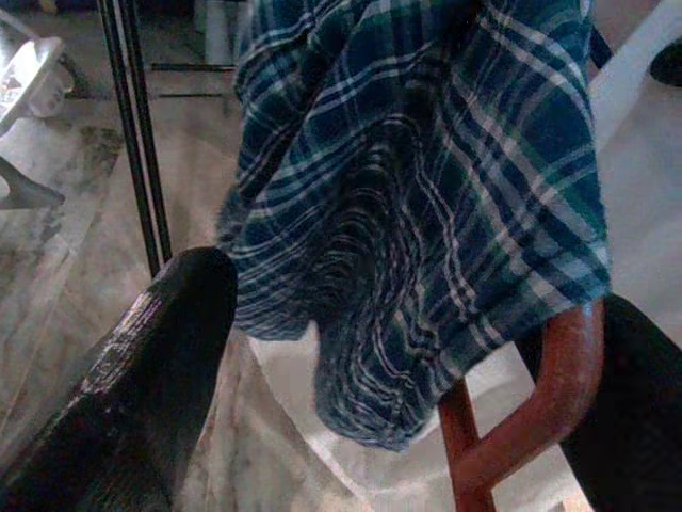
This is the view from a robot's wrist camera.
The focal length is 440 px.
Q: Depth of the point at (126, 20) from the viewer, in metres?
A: roughly 0.521m
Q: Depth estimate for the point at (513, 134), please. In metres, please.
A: roughly 0.072m
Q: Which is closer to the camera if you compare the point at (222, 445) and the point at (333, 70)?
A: the point at (333, 70)
